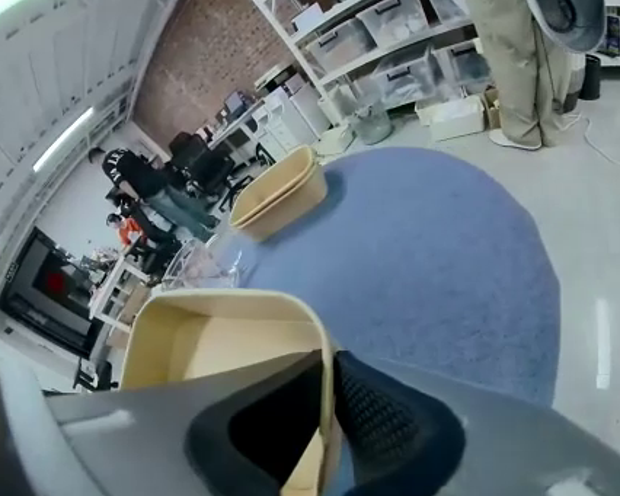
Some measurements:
**Question:** How much extra depth does the spot at (309, 67) have over the spot at (444, 86)?
**Answer:** 343 mm

**Question:** Estimate the depth separation of the spot at (281, 176) relative to the shallow yellow container near (214, 345).
**Answer:** 242 mm

**Question:** Verify: the spot at (479, 271) has smaller depth from the camera than the round blue table near (446, 259). Yes or no?
**Answer:** Yes

**Question:** Which has the larger depth value, the spot at (310, 102) or the spot at (165, 70)?
**Answer:** The spot at (165, 70)

**Question:** How far into the scene is the spot at (243, 114), counting from the camera?
**Answer:** 2393 mm

